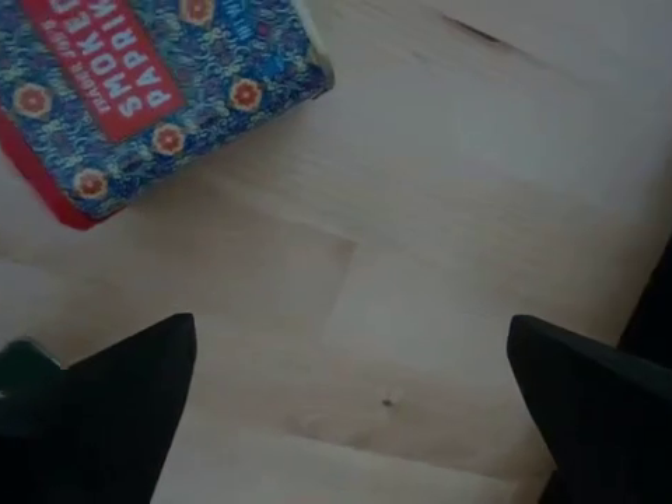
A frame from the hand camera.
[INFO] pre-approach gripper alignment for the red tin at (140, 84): Left: 5.1 cm; up: 5.5 cm.
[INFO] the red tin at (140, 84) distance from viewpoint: 10.9 cm.
